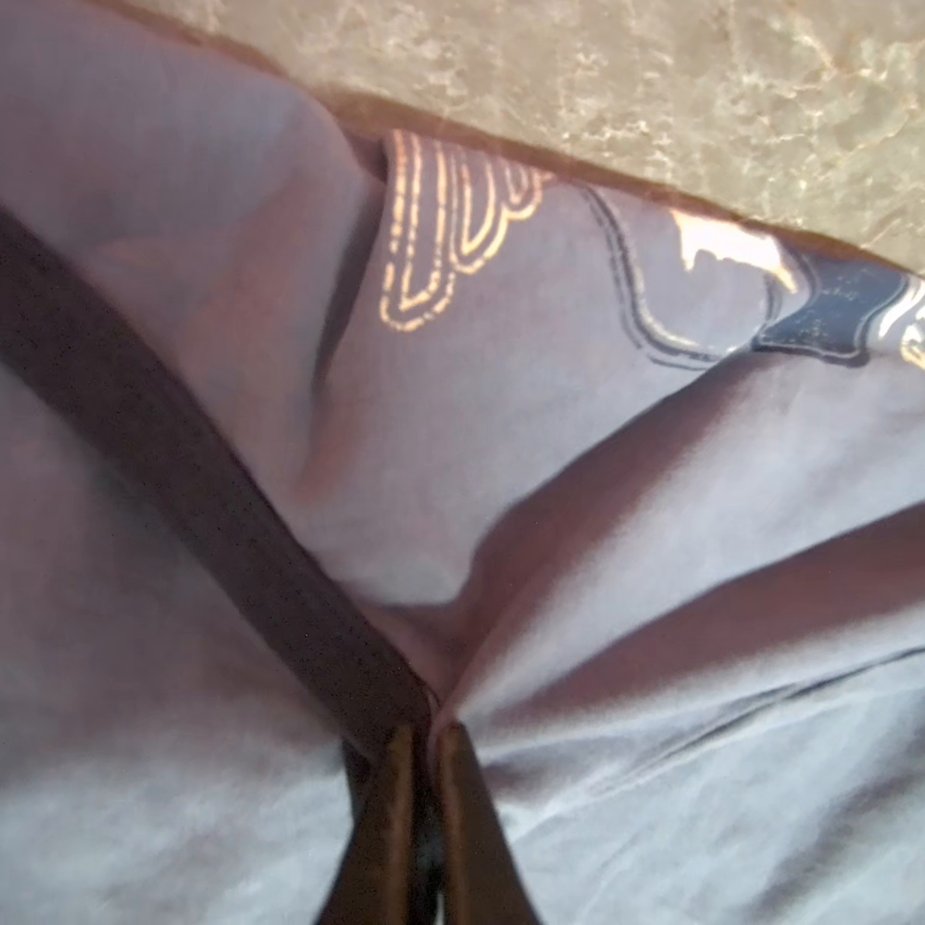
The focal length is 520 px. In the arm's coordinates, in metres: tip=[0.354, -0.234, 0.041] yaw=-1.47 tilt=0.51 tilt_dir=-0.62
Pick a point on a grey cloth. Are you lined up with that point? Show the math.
Grey cloth: pixel (760, 544)
Where the gripper would land: (393, 686)
Offset right in the picture ≈ 0.091 m
Offset up in the picture ≈ 0.026 m
Picture right, in the arm's axes = (cos(yaw), sin(yaw)) = (cos(-1.47), sin(-1.47)) = (0.101, -0.995)
Picture up, in the arm's axes = (-sin(yaw), cos(yaw)) = (0.995, 0.101)
Move = offset right × picture right + offset up × picture up = 0.091 × (0.101, -0.995) + 0.026 × (0.995, 0.101) = (0.035, -0.088) m
Target = tip + move = (0.354, -0.234) + (0.035, -0.088) = (0.389, -0.322) m
Distance to move = √(0.035² + (-0.088)²) = 0.095 m
Lined up (within 0.02 m)? 0.095 ≥ 0.02, so no
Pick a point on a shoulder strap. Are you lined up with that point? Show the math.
Shoulder strap: pixel (77, 370)
Where the gripper would land: (393, 686)
Offset right in the picture ≈ -0.058 m
Offset up in the picture ≈ 0.065 m
Picture right, in the arm's axes = (cos(yaw), sin(yaw)) = (cos(-1.47), sin(-1.47)) = (0.101, -0.995)
Picture up, in the arm's axes = (-sin(yaw), cos(yaw)) = (0.995, 0.101)
Move = offset right × picture right + offset up × picture up = -0.058 × (0.101, -0.995) + 0.065 × (0.995, 0.101) = (0.059, 0.064) m
Target = tip + move = (0.354, -0.234) + (0.059, 0.064) = (0.413, -0.170) m
Distance to move = √(0.059² + 0.064²) = 0.087 m
Lined up (within 0.02 m)? 0.087 ≥ 0.02, so no
